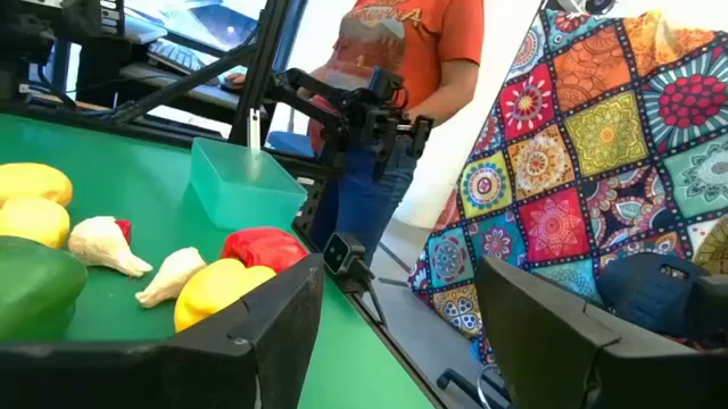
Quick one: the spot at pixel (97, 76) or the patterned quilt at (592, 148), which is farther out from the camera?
patterned quilt at (592, 148)
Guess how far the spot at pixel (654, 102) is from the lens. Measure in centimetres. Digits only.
139.0
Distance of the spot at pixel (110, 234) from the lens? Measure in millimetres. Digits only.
335
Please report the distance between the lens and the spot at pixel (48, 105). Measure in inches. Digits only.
23.7
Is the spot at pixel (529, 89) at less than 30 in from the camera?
no
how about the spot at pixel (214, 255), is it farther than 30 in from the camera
no
